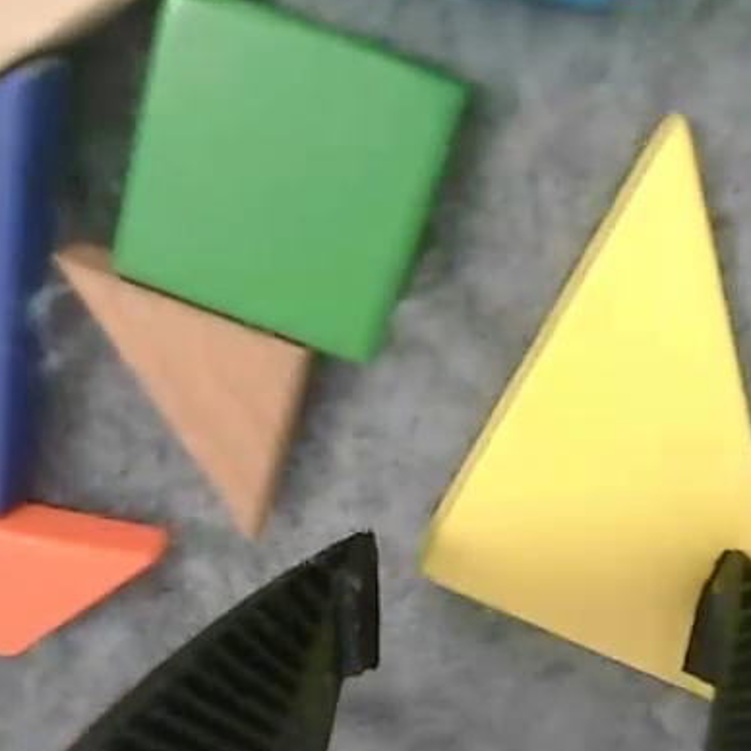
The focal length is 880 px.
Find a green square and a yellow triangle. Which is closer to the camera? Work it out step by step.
Green square: pixel (285, 163), depth ≈ 10.7 cm
Yellow triangle: pixel (624, 426), depth ≈ 12.7 cm
Compare the depths: 10.7 < 12.7
Closer to the camera: green square
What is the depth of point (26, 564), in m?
0.141
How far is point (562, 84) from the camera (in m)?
0.108
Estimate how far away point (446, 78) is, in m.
0.105
